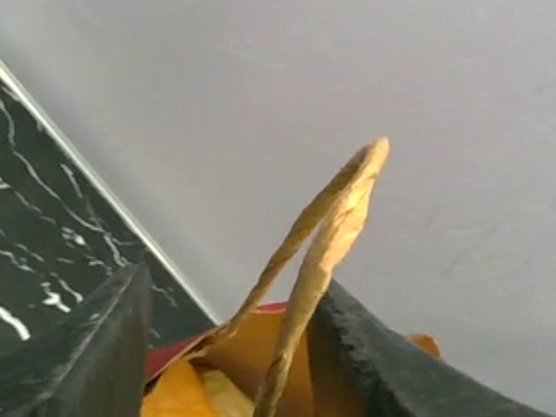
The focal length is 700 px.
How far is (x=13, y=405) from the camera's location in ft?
0.250

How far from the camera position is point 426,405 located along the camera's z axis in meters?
0.080

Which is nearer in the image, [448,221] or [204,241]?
[448,221]

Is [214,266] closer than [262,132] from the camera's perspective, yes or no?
No

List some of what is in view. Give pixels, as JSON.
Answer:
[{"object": "twine handle", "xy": [307, 266]}]

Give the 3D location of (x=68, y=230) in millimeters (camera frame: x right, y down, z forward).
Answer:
(-149, 16, 491)

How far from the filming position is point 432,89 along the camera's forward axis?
19.34 inches

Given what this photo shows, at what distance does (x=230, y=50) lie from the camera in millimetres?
503

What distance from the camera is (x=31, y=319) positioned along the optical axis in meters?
0.431

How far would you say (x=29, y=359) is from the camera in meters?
0.093

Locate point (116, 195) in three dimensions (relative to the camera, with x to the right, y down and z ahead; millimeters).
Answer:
(-132, -11, 566)

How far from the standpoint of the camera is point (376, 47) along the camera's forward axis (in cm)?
48.1

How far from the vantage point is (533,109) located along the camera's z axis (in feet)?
1.594

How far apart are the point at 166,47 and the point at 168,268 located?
0.598ft

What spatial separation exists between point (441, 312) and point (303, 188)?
164mm

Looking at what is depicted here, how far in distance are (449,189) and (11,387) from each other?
48.1cm

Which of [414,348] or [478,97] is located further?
[478,97]

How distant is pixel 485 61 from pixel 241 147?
189 millimetres
